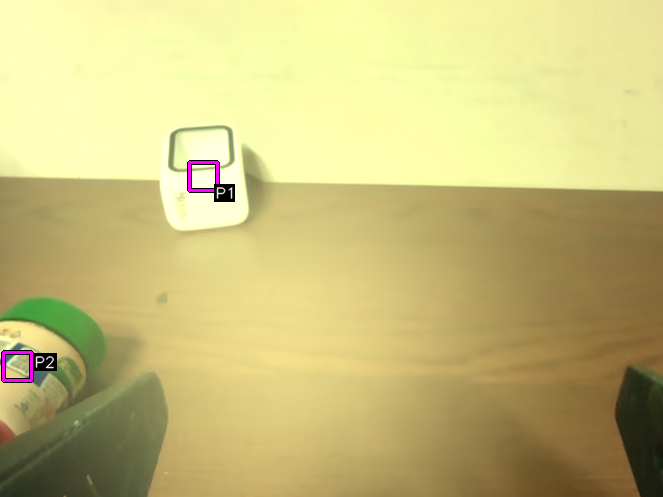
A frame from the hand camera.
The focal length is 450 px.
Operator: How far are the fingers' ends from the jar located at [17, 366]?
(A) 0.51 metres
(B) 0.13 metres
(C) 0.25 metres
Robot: (C) 0.25 metres
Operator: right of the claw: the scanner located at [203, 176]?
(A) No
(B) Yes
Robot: (A) No
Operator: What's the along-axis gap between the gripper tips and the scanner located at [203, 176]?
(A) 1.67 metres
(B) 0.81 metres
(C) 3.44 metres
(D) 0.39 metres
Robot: (D) 0.39 metres
